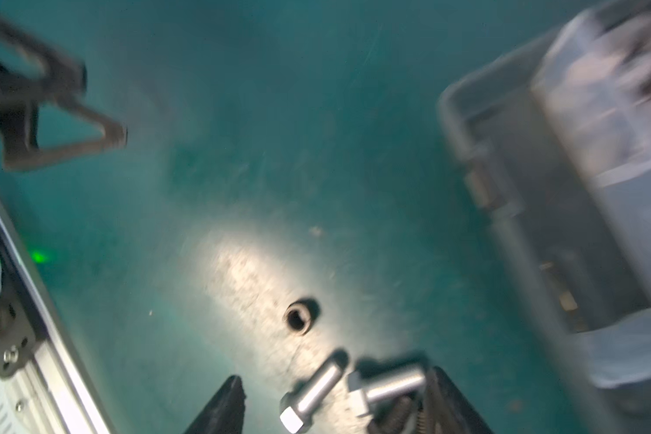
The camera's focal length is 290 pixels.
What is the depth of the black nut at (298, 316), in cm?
20.8
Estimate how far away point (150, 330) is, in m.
0.27
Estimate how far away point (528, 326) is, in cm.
18.3
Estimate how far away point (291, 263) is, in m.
0.23
